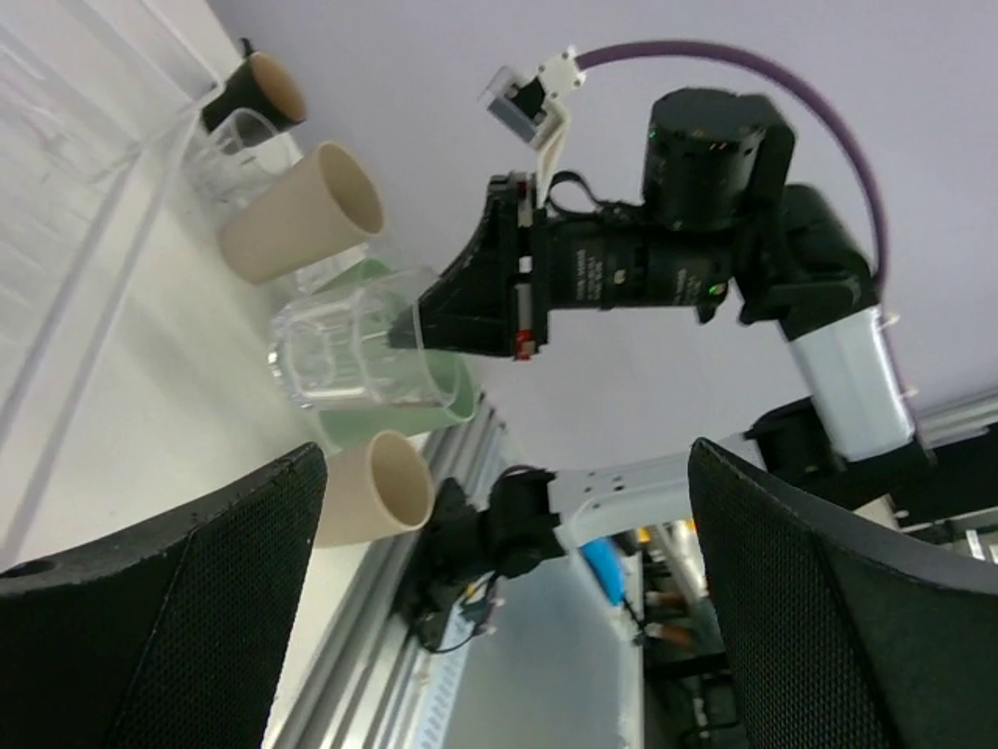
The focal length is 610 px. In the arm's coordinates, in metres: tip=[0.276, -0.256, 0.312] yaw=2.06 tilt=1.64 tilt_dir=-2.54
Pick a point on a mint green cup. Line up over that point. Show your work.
Mint green cup: pixel (348, 428)
Spot straight below the gripper: left of the picture
Offset right in the picture ≈ 0.172 m
Offset up in the picture ≈ 0.281 m
Picture right, in the arm's axes = (cos(yaw), sin(yaw)) = (cos(2.06), sin(2.06)) = (-0.470, 0.883)
Picture up, in the arm's axes = (-sin(yaw), cos(yaw)) = (-0.883, -0.470)
Move = offset right × picture right + offset up × picture up = 0.172 × (-0.470, 0.883) + 0.281 × (-0.883, -0.470) = (-0.329, 0.020) m
Target = tip + move = (0.276, -0.256) + (-0.329, 0.020) = (-0.053, -0.236) m
Distance to move = √((-0.329)² + 0.020²) = 0.330 m
Lined up before moving (within 0.02 m)? 0.330 ≥ 0.02, so no
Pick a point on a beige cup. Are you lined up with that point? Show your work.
Beige cup: pixel (320, 209)
Spot straight below the gripper: left of the picture
Offset right in the picture ≈ 0.017 m
Offset up in the picture ≈ 0.348 m
Picture right, in the arm's axes = (cos(yaw), sin(yaw)) = (cos(2.06), sin(2.06)) = (-0.470, 0.883)
Picture up, in the arm's axes = (-sin(yaw), cos(yaw)) = (-0.883, -0.470)
Move = offset right × picture right + offset up × picture up = 0.017 × (-0.470, 0.883) + 0.348 × (-0.883, -0.470) = (-0.315, -0.149) m
Target = tip + move = (0.276, -0.256) + (-0.315, -0.149) = (-0.039, -0.405) m
Distance to move = √((-0.315)² + (-0.149)²) = 0.348 m
Lined up (within 0.02 m)? 0.348 ≥ 0.02, so no
